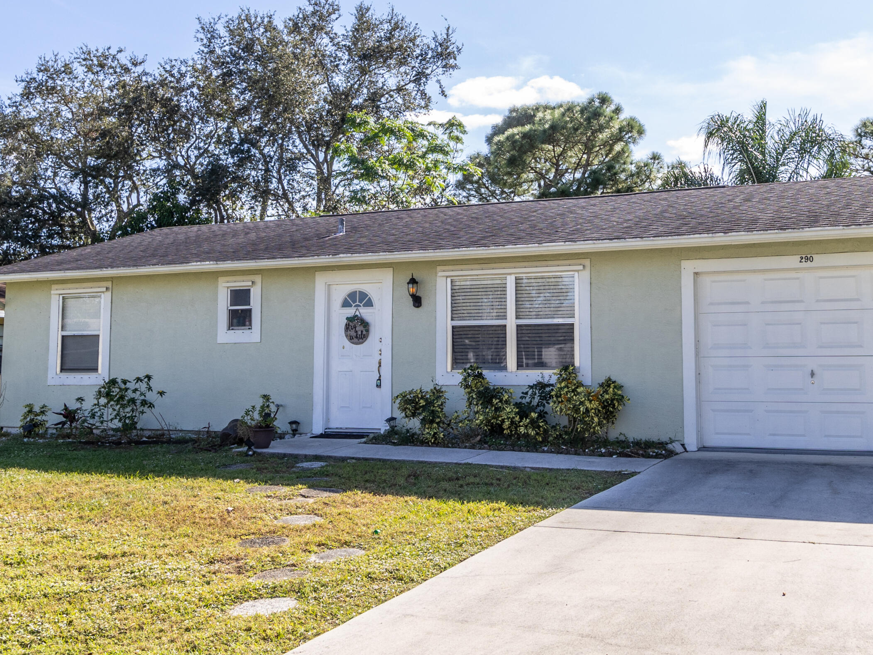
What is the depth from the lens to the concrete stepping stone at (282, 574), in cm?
481.2
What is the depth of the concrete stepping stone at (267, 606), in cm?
425.0
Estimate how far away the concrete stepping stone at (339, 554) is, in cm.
525.4
